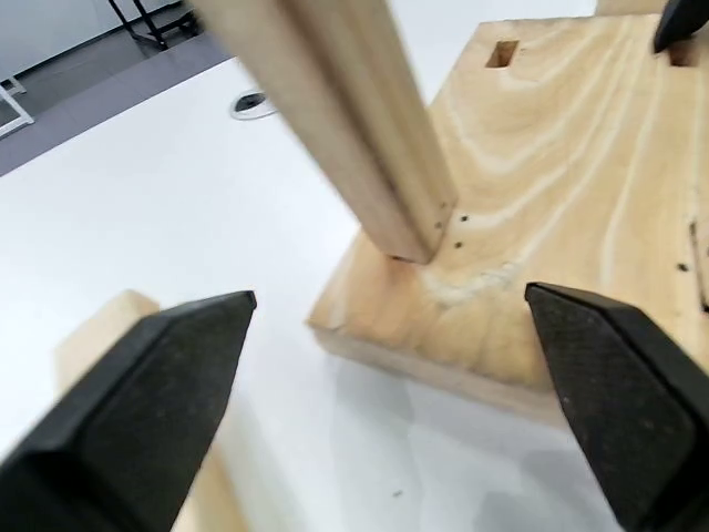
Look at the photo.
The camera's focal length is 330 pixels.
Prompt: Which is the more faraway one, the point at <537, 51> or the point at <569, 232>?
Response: the point at <537, 51>

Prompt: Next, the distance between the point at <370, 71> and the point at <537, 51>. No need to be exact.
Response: about 155 millimetres

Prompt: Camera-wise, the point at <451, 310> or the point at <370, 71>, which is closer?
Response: the point at <370, 71>

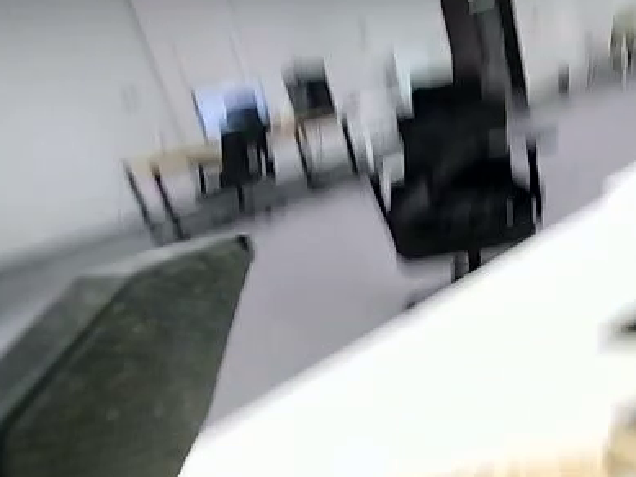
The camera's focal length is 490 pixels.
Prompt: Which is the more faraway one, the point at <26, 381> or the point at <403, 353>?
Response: the point at <403, 353>

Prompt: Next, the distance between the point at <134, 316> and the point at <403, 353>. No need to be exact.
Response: about 404 millimetres

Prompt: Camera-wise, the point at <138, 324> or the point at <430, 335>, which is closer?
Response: the point at <138, 324>

